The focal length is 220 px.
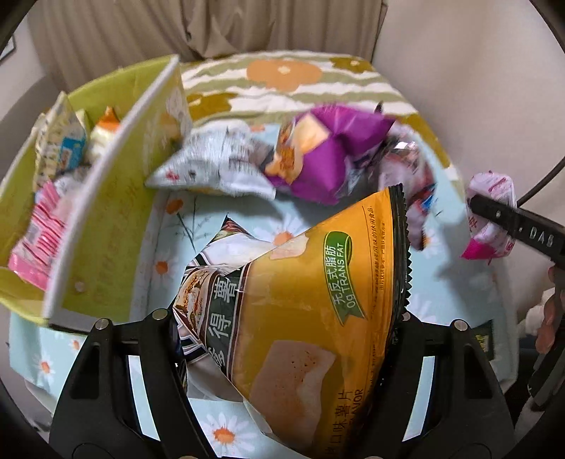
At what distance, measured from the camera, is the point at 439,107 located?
0.662 metres

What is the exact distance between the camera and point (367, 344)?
6.2 centimetres

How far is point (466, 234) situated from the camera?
22.7cm

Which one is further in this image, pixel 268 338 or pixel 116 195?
pixel 116 195

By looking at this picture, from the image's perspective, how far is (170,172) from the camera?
0.575 feet

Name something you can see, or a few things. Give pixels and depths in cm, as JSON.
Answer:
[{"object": "daisy-print sheet", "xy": [165, 247], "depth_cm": 21.2}, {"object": "yellow chip bag", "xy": [317, 300], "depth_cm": 7.2}, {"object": "purple bag", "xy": [328, 151], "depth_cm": 16.8}, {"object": "green cardboard box", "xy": [105, 211], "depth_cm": 11.8}, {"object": "silvery white bag", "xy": [211, 162], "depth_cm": 17.9}]

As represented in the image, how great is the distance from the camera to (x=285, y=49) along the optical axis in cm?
99.7

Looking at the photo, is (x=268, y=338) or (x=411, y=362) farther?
(x=268, y=338)

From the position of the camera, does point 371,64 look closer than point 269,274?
No

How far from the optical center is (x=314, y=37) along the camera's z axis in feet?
3.147

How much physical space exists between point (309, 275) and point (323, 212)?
172mm

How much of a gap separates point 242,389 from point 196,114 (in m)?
0.722

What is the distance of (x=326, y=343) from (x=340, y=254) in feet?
0.108

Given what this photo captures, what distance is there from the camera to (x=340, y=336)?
0.065 m

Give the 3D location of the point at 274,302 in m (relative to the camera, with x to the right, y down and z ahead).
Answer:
(-0.003, 0.030, 0.073)

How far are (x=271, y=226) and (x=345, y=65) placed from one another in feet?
3.355

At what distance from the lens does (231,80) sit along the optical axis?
728mm

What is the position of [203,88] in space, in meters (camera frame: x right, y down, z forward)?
(-0.307, -0.506, 0.707)
